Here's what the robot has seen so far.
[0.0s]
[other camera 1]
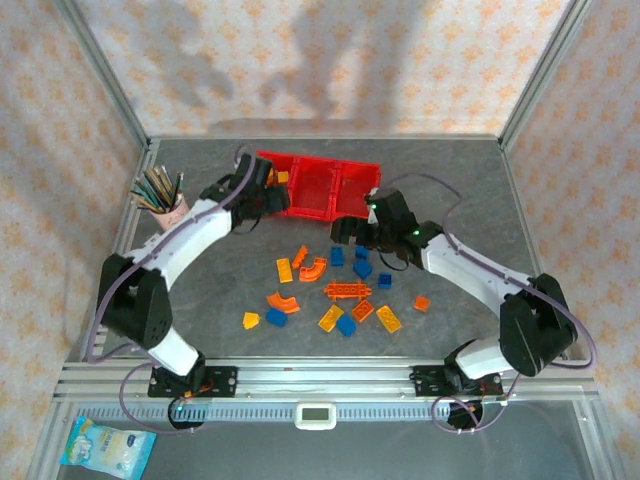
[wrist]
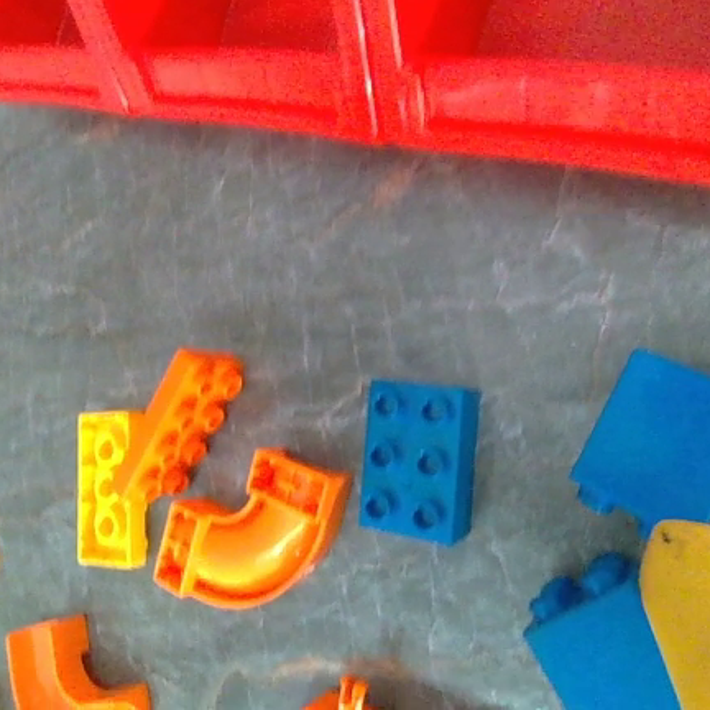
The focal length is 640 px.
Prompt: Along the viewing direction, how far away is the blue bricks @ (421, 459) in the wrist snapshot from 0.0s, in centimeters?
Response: approximately 19.8 centimetres

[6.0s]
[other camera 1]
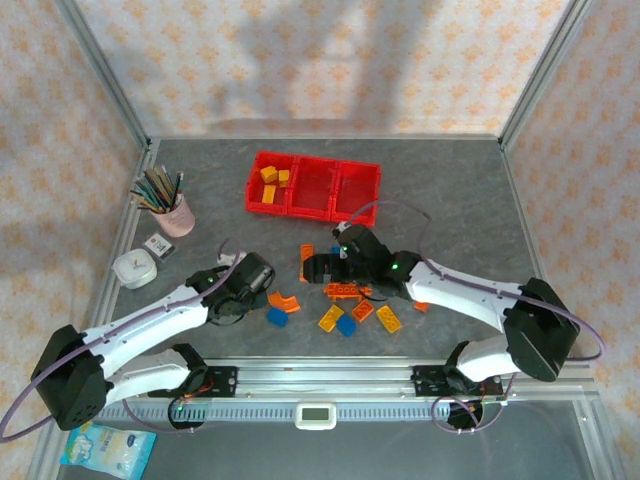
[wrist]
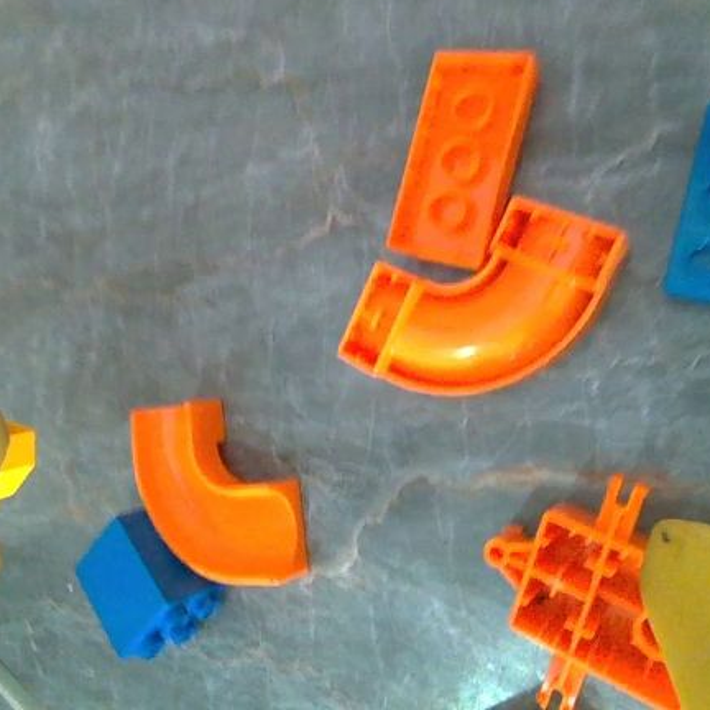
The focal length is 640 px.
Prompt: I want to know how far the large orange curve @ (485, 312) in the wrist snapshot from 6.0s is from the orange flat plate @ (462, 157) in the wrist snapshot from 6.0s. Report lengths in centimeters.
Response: approximately 5.0 centimetres

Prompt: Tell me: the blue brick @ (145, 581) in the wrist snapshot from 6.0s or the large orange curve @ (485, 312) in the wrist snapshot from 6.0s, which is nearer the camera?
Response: the large orange curve

